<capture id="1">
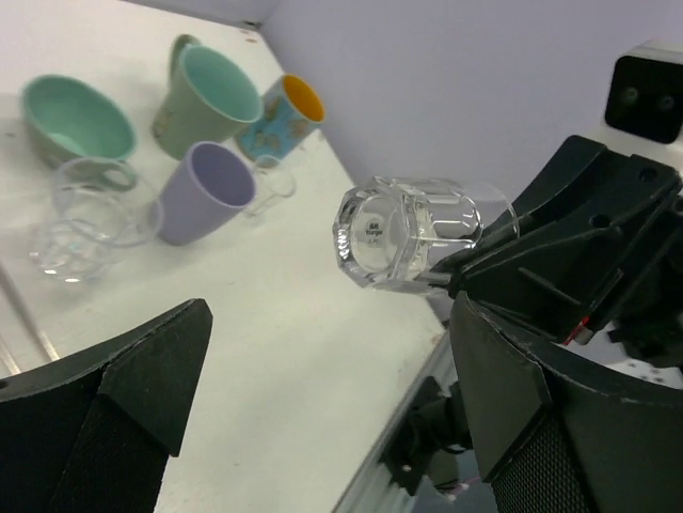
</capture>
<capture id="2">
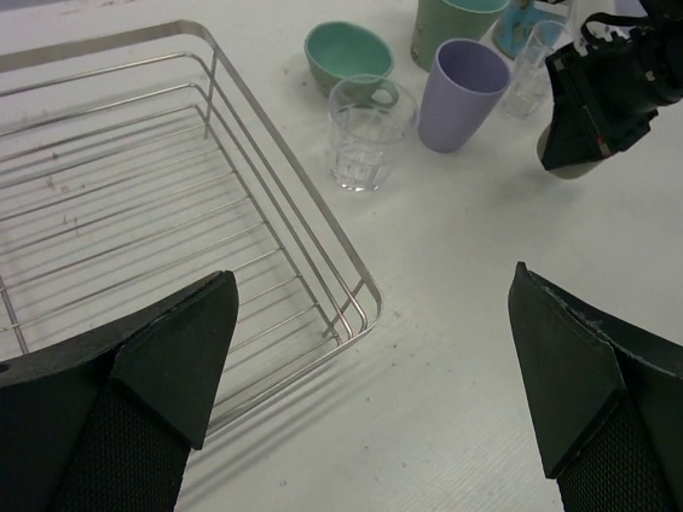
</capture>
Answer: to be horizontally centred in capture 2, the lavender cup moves left.
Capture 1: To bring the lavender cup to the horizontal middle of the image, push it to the right.
